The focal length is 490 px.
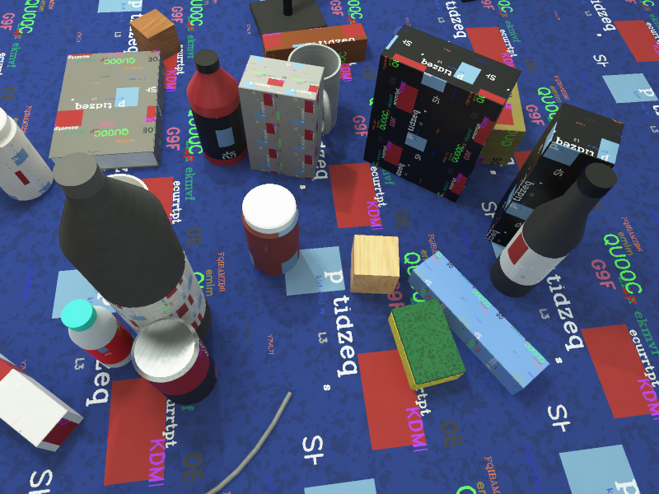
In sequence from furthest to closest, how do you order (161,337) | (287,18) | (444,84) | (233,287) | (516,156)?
1. (287,18)
2. (516,156)
3. (233,287)
4. (444,84)
5. (161,337)

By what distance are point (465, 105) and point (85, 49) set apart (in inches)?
26.08

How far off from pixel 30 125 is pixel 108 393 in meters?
0.45

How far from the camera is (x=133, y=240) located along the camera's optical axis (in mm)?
392

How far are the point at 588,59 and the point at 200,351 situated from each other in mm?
846

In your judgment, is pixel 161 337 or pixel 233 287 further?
pixel 233 287

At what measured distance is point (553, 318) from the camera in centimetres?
64.4

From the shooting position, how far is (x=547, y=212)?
1.733ft

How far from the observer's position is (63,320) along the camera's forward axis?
48.7cm

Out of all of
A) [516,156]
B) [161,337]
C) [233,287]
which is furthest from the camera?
[516,156]

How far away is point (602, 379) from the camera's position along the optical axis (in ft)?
1.99

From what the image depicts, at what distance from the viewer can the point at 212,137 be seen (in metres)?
0.68

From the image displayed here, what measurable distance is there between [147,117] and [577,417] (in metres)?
0.71

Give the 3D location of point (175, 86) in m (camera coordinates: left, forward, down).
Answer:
(0.256, 0.812, -0.267)

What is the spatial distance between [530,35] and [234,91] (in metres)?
0.60

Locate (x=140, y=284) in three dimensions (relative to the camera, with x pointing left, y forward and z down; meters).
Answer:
(0.165, 0.428, 0.033)

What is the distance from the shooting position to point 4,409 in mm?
519

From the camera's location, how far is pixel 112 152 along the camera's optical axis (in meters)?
0.70

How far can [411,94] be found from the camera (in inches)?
23.82

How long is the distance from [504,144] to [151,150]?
0.51 m

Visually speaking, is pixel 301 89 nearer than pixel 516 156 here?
Yes

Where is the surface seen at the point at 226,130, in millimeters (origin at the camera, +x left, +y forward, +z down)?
(141, 674, -160)
